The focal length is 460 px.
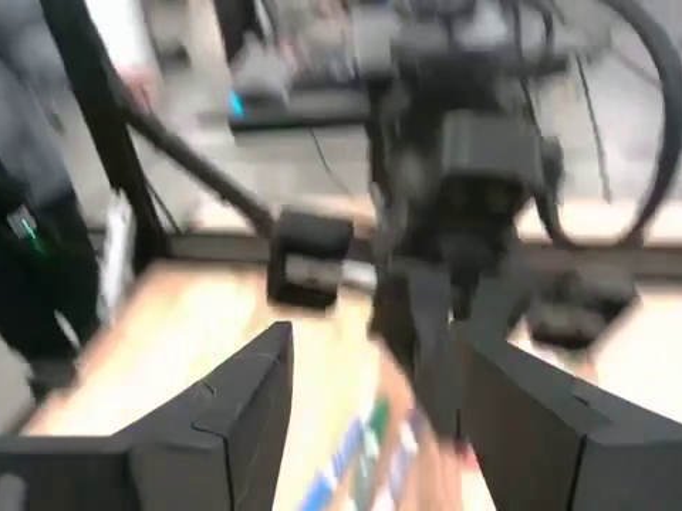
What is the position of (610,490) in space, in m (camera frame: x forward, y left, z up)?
(0.055, -0.032, -0.028)

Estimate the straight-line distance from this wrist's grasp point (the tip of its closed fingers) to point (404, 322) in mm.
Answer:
123

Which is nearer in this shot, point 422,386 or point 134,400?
point 422,386

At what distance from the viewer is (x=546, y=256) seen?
22.00 inches

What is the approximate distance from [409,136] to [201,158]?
337 mm

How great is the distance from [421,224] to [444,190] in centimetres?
2.3

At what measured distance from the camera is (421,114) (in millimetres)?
255

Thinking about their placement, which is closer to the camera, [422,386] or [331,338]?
[422,386]

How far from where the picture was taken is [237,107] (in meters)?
0.934

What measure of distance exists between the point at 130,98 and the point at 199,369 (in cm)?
30.3

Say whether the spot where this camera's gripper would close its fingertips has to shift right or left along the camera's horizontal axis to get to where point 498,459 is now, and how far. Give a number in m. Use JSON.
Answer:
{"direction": "right", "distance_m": 0.021}

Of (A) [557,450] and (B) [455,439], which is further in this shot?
(B) [455,439]

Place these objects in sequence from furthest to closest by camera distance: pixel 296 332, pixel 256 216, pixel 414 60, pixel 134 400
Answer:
1. pixel 256 216
2. pixel 296 332
3. pixel 134 400
4. pixel 414 60

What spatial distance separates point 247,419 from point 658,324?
21.13 inches

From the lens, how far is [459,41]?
0.772ft

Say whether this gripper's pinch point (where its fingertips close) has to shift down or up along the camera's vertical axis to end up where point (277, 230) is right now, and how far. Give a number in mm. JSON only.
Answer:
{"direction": "up", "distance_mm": 31}

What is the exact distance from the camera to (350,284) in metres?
0.241

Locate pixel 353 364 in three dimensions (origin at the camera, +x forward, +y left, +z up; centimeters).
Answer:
(46.3, -1.2, -10.9)

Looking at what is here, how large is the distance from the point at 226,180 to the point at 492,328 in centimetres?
40.9

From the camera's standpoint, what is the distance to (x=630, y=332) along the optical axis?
18.62 inches

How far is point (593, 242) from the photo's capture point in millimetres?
574

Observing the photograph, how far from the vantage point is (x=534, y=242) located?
584mm

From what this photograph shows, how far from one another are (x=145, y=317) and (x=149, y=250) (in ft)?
0.364

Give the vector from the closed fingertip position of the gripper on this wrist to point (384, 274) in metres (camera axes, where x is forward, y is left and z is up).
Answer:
(0.113, -0.014, 0.010)

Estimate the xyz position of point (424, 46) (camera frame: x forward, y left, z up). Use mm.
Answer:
(237, -42, 107)

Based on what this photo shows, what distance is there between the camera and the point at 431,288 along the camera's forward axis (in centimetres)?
21.4

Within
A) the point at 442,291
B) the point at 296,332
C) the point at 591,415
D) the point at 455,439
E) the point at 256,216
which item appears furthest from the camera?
the point at 256,216
